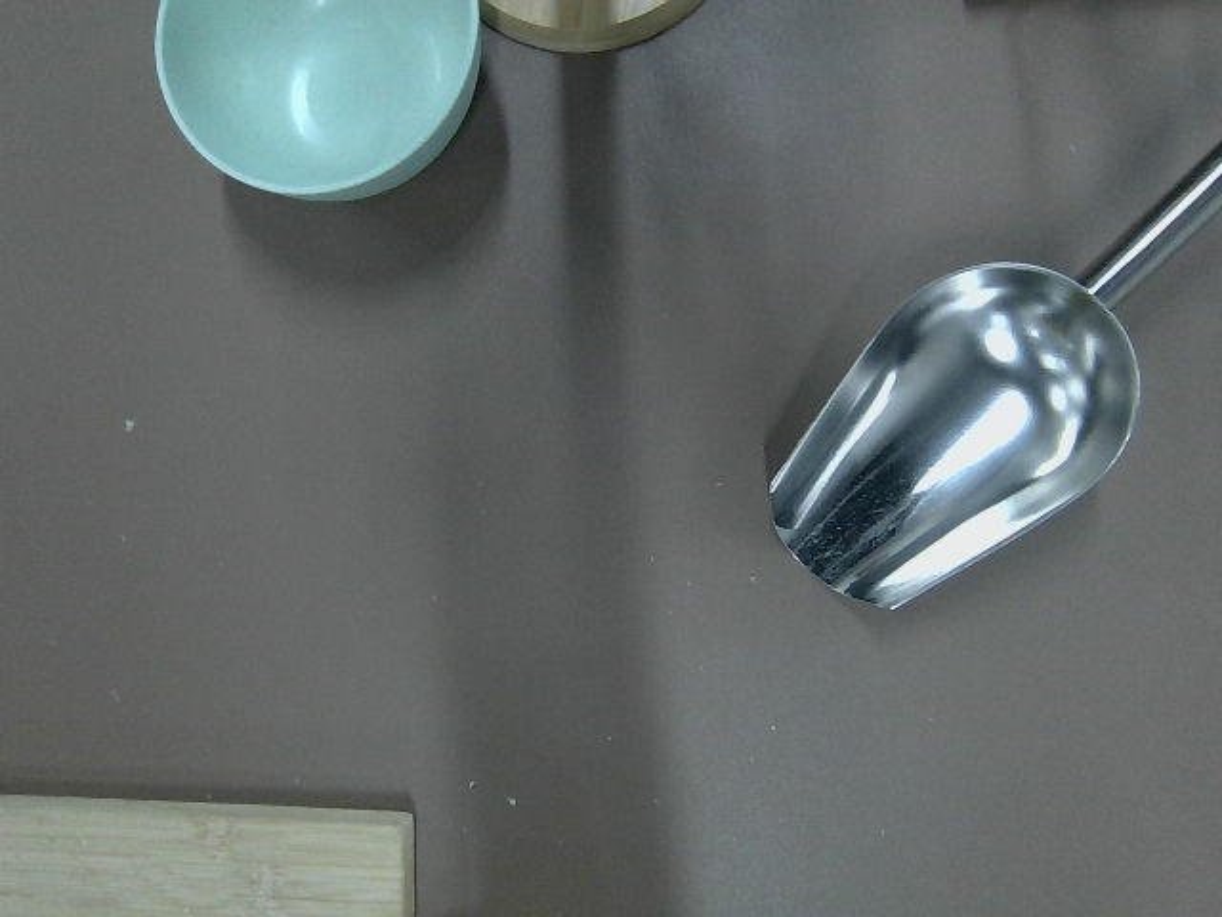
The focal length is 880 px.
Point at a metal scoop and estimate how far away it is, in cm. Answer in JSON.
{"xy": [986, 409], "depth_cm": 34.7}
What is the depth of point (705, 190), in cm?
38.6
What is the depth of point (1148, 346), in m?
0.363
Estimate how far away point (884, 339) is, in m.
0.342
